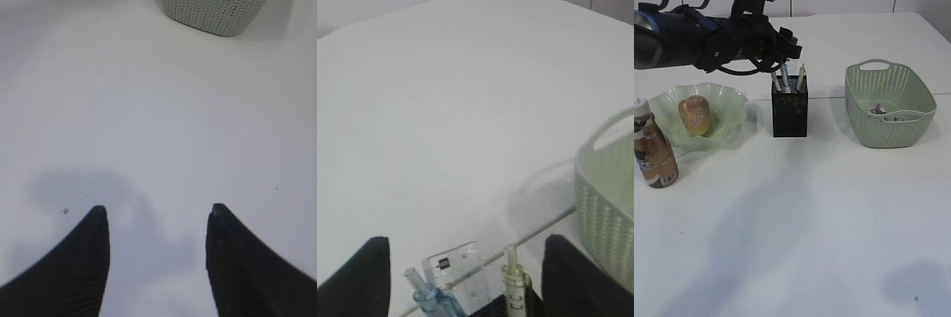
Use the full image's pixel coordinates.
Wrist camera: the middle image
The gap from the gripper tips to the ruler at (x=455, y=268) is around 7.1cm.
